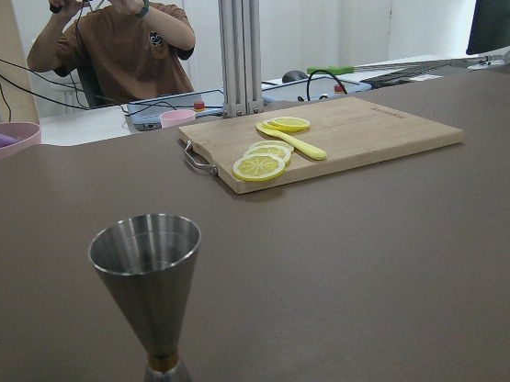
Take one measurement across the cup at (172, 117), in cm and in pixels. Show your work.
True size ≈ 7.9 cm
Endpoints: (159, 120), (195, 113)
Size in the image = √((195 − 159)² + (120 − 113)²) = 37 px
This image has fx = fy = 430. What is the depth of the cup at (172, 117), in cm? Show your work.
Distance = focal length × true size / size in the image = 430 × 7.9 / 37 = 91.8 cm
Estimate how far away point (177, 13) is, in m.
1.652
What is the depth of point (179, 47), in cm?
157.3
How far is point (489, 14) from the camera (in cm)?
97.8
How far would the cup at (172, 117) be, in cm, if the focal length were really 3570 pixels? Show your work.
Distance = focal length × true size / size in the image = 3570 × 7.9 / 37 = 762.2 cm
